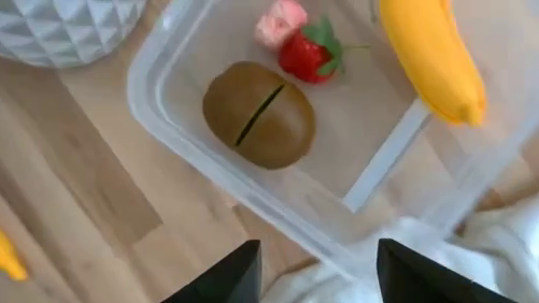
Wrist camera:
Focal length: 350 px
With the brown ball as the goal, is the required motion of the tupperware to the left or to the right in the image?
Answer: Left.
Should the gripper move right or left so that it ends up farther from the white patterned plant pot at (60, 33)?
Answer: Right.
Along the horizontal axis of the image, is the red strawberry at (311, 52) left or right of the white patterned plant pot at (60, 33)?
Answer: Right.
